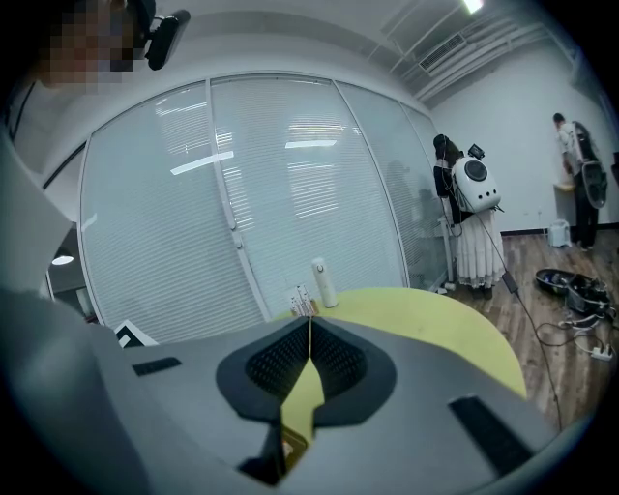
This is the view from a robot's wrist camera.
The range from the camera to the spot at (x=313, y=226) is 0.77m.
The spot at (x=444, y=205) and the spot at (x=383, y=155) sit about 0.98m from each other.
As far as I can tell, the yellow table at pixel (x=436, y=310) is 0.31m from the camera.
The spot at (x=444, y=205) sits 1.26m from the camera.
The camera sees the spot at (x=399, y=195) at a depth of 1.04m.
The estimated depth of the spot at (x=175, y=247) from the camera is 0.52m.
Measured from the camera, the spot at (x=233, y=143) is 0.63m away.
